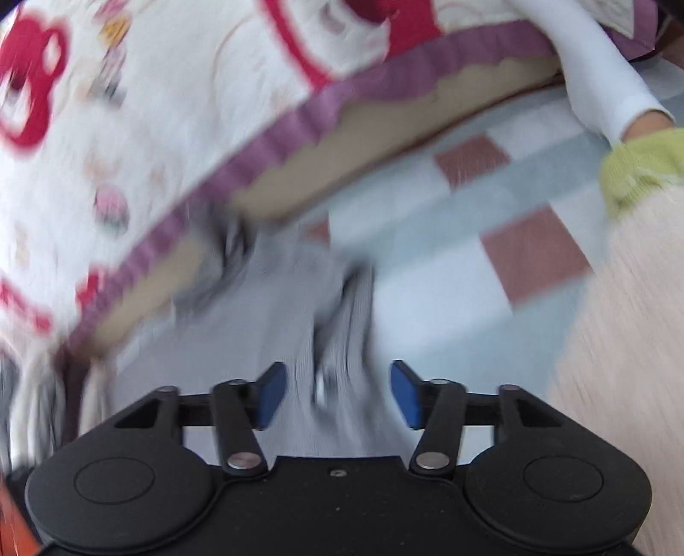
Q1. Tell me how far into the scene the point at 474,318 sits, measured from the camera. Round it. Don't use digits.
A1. eight inches

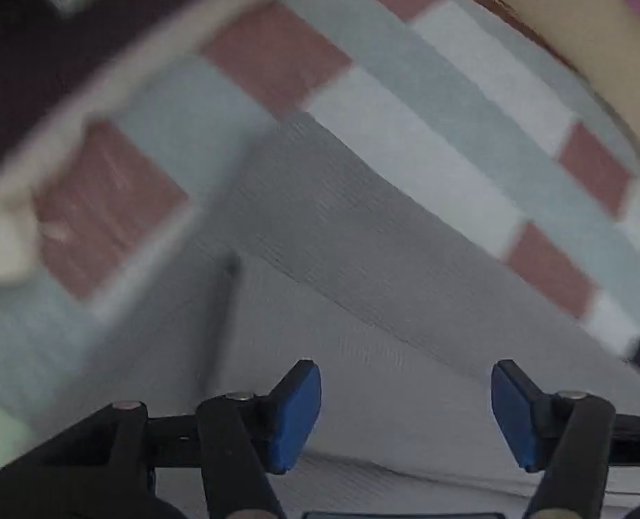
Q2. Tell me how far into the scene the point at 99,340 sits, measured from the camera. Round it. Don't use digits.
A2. seven inches

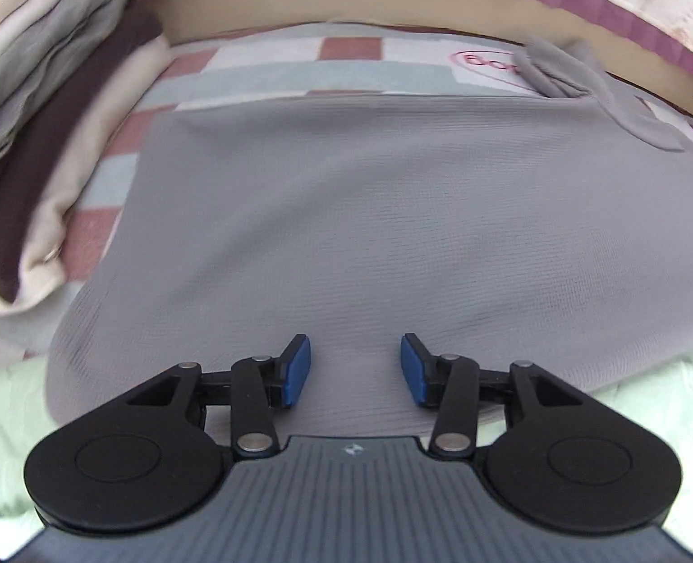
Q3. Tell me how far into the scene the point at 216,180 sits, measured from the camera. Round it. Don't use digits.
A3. eight inches

